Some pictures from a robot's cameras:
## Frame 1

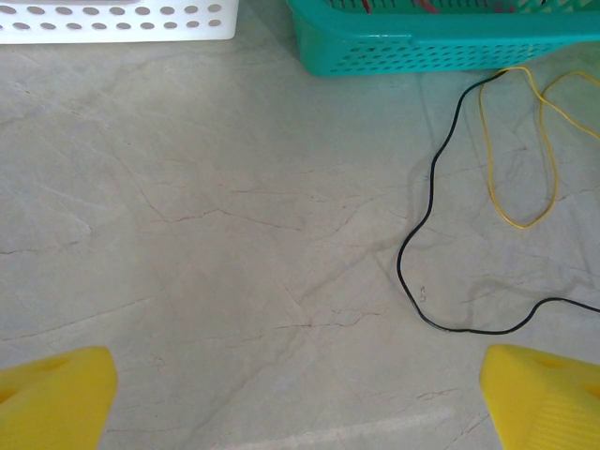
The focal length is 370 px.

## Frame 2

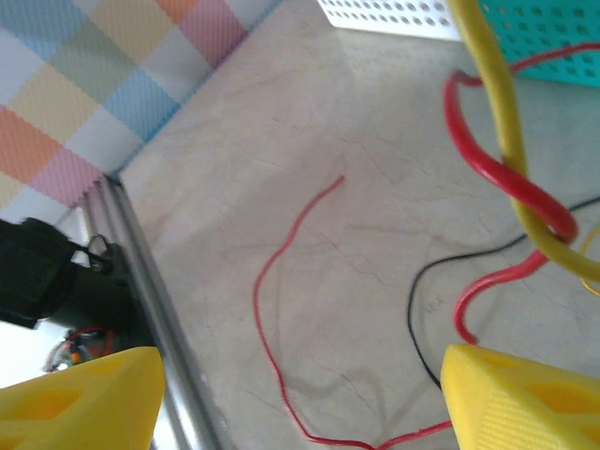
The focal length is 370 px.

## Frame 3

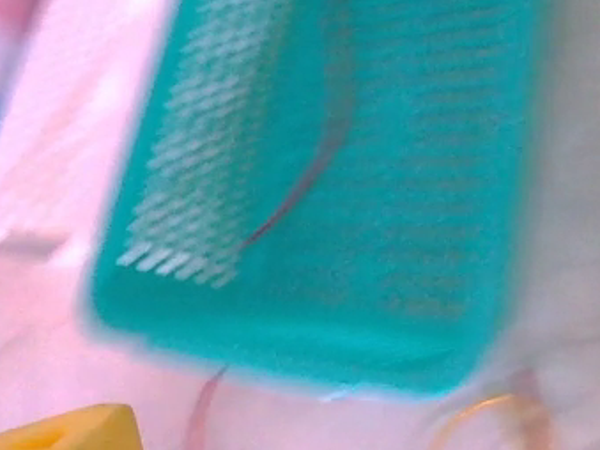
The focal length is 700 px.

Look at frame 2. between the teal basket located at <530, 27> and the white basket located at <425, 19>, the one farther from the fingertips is the white basket.
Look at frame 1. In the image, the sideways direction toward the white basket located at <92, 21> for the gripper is left.
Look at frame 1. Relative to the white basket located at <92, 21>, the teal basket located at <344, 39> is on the right in the image.
